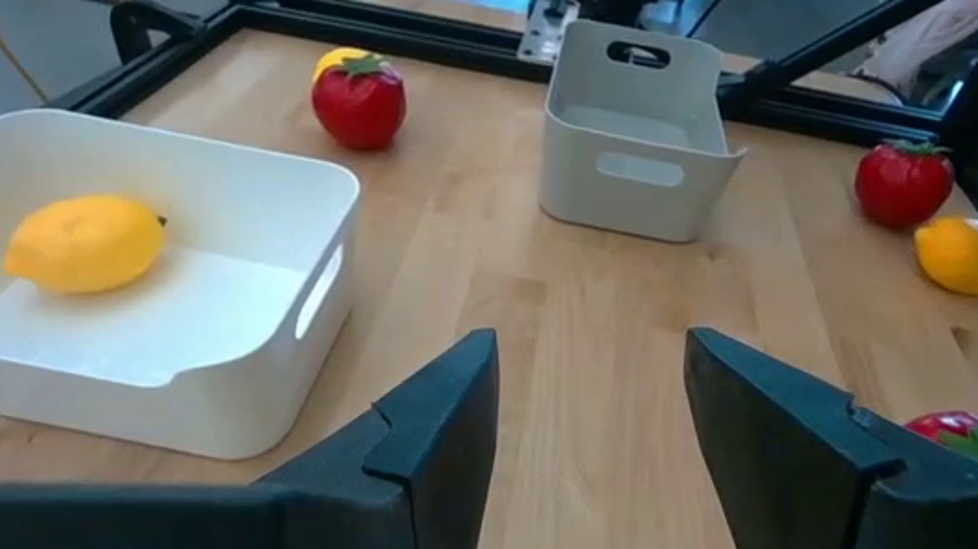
(1) Q: how far are the fingertips from the yellow lemon at [85, 240]? In inches, please. Return JSON.
Solution: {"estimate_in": 12.3}
